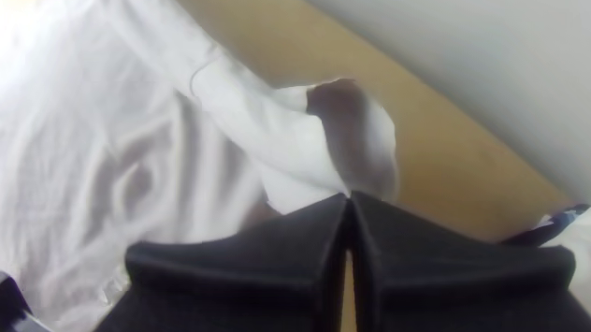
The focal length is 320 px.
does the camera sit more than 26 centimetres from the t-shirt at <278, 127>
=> No
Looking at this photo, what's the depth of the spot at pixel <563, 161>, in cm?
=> 40.1 centimetres
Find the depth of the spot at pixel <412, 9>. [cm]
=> 42.1 centimetres
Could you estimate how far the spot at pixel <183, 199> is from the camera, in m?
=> 0.275 metres
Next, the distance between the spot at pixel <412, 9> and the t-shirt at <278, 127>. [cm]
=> 38.8 centimetres
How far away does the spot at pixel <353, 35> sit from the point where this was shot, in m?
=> 0.404 metres
